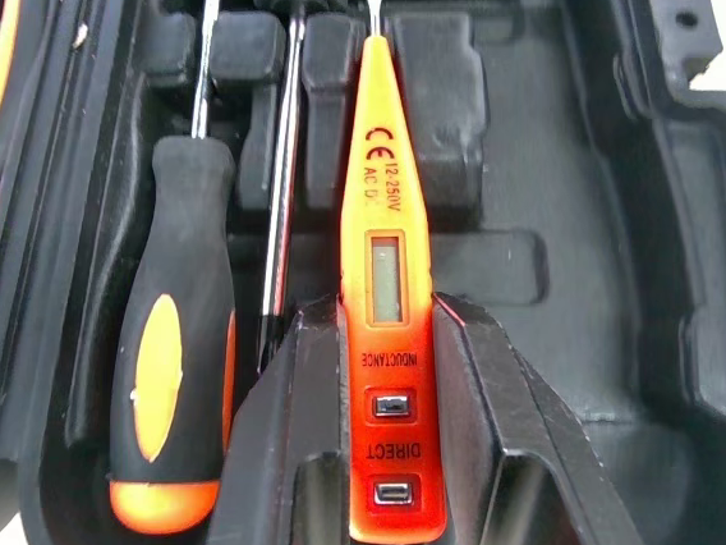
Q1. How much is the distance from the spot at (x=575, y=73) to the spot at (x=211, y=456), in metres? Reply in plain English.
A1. About 0.132 m apart.

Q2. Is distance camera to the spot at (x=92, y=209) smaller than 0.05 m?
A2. Nope.

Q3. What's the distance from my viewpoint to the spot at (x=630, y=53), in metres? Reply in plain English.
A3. Its depth is about 0.120 m.

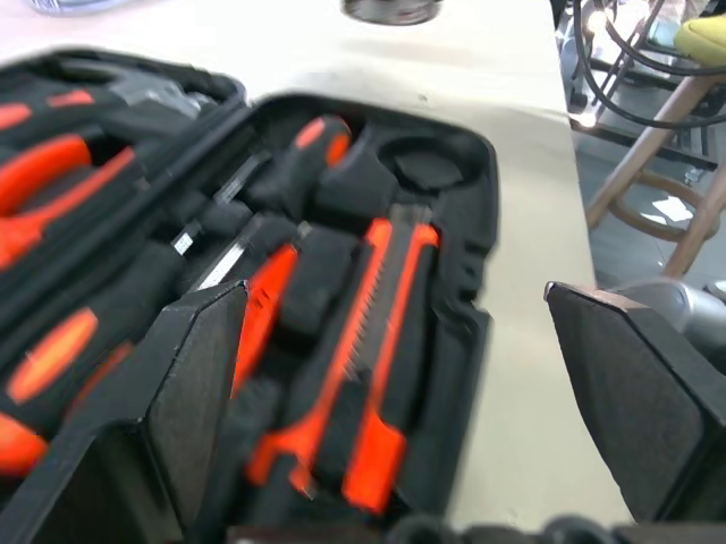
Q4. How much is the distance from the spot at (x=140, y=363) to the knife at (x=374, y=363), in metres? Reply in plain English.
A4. About 0.086 m apart.

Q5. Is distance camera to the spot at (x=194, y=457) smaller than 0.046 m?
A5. Nope.

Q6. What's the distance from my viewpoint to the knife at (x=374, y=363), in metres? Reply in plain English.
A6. Its depth is about 0.142 m.

